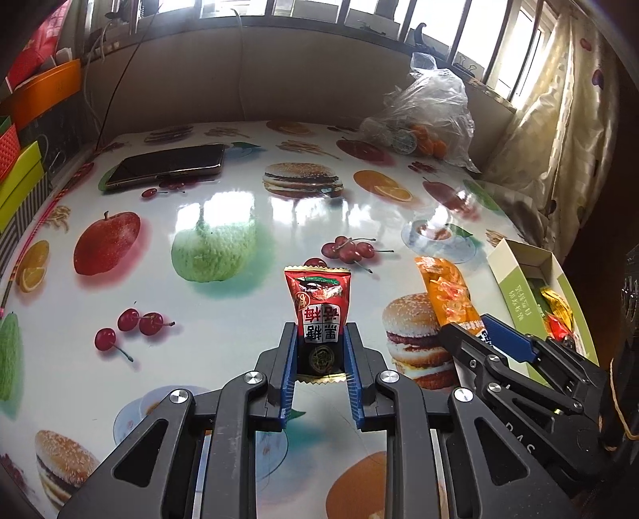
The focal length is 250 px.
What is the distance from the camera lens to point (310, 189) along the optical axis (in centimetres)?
26.1

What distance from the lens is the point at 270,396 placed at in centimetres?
7.2

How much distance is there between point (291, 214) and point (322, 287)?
12.5 centimetres

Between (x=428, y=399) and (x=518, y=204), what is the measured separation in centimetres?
68.3

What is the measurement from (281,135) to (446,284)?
335mm

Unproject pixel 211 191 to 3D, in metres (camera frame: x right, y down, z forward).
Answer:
(-0.112, -0.082, 0.234)

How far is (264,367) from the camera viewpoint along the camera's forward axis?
0.086 meters

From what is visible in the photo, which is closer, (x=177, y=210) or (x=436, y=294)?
(x=436, y=294)

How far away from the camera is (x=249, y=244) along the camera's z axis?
19.6 centimetres

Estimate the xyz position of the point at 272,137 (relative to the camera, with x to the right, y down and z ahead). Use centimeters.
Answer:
(-7.0, -20.4, 34.3)

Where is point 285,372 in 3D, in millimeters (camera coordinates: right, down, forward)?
(-12, 38, 83)

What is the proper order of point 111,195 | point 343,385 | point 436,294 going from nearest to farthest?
point 343,385 → point 436,294 → point 111,195

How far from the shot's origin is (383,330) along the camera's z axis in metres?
0.169

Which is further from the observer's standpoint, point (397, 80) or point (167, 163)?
point (397, 80)

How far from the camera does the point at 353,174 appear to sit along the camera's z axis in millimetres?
303

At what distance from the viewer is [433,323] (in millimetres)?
179

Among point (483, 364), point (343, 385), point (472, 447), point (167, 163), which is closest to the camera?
point (472, 447)

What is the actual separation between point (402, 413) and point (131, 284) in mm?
194

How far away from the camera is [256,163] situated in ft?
0.928

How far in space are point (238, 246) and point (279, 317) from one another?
7.1 centimetres

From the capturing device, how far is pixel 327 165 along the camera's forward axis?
12.10 inches

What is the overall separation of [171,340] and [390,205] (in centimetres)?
25.7
